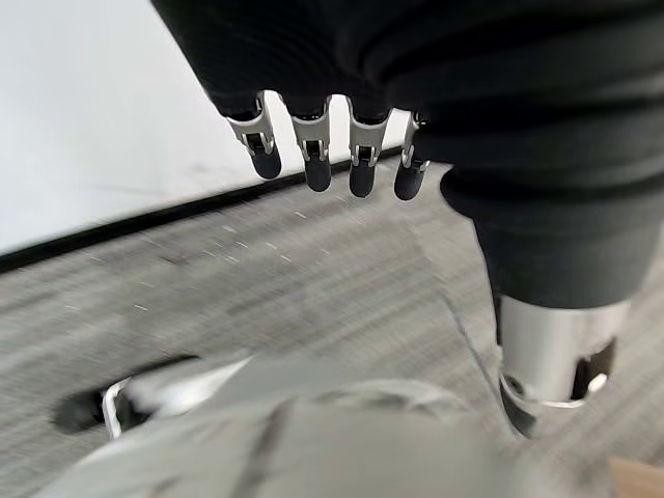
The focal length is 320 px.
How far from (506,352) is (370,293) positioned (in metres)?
0.555

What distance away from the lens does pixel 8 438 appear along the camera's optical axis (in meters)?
0.459

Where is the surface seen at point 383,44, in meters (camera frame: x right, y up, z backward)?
(0.007, 0.037, -0.055)

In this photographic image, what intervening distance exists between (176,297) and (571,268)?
593 millimetres

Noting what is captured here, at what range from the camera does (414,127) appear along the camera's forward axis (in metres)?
0.088

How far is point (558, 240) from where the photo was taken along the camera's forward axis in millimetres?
62

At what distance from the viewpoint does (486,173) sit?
0.209 feet

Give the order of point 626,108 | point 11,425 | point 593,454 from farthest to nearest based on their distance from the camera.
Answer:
1. point 593,454
2. point 11,425
3. point 626,108

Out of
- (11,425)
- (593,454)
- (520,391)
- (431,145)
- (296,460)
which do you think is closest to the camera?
(431,145)

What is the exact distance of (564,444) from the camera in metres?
0.634

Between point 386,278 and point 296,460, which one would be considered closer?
point 296,460

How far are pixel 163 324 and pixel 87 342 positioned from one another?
0.110 meters

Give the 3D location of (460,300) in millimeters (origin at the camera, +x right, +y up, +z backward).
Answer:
(253, -71, -682)

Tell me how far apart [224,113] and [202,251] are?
1.712 feet

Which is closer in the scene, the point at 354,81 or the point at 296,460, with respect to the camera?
the point at 354,81

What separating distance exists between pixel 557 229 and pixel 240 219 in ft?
2.004

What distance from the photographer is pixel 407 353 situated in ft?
2.054

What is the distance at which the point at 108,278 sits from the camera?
54.2 cm

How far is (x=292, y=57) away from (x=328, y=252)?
1.890 feet

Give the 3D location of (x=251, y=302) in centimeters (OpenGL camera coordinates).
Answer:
(-15.9, -6.4, -58.5)

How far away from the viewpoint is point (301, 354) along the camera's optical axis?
0.583 metres

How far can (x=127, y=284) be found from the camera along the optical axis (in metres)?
0.547

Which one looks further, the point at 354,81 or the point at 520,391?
the point at 520,391
